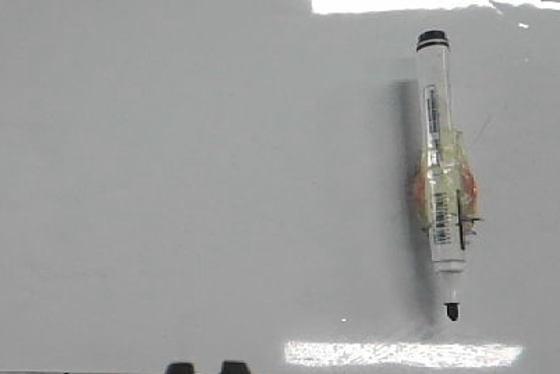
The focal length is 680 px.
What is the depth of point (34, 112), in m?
0.361
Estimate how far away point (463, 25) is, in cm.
36.4
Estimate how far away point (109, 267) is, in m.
0.335
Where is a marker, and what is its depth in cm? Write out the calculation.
Location: (446, 194)
Endpoints: (432, 31), (455, 320)
Size in pixels = √((455 − 432)² + (320 − 31)²) = 290 px
Actual size ≈ 13.6 cm
Distance = focal length × actual size / size in pixels = 680 × 13.6 / 290 = 31.9 cm
